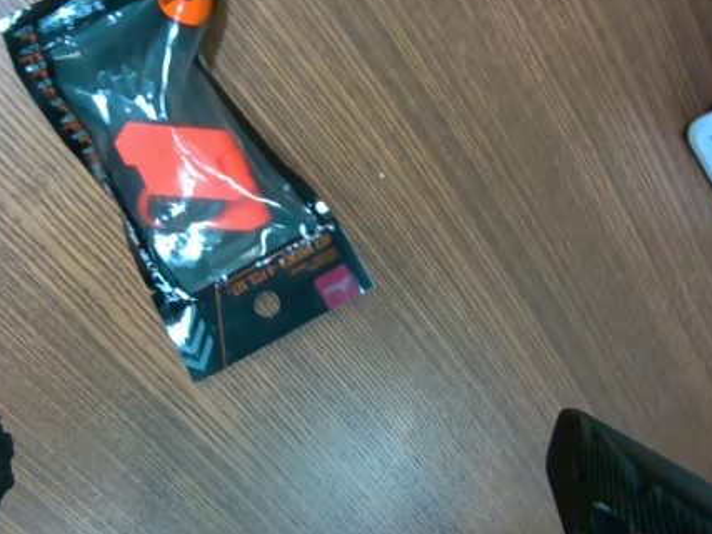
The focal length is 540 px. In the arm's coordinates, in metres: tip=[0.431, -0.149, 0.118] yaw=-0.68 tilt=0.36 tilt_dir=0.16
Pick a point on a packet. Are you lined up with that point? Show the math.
Packet: pixel (250, 266)
Going straight down, the gripper lands at: (204, 281)
Offset right in the picture ≈ 0.018 m
Offset up in the picture ≈ 0.007 m
Picture right, in the arm's axes = (cos(yaw), sin(yaw)) = (cos(-0.68), sin(-0.68)) = (0.778, -0.629)
Picture up, in the arm's axes = (-sin(yaw), cos(yaw)) = (0.629, 0.778)
Move = offset right × picture right + offset up × picture up = 0.018 × (0.778, -0.629) + 0.007 × (0.629, 0.778) = (0.018, -0.006) m
Target = tip + move = (0.431, -0.149) + (0.018, -0.006) = (0.449, -0.155) m
Distance to move = √(0.018² + (-0.006)²) = 0.019 m
Lined up (within 0.02 m)? 0.019 < 0.02, so yes
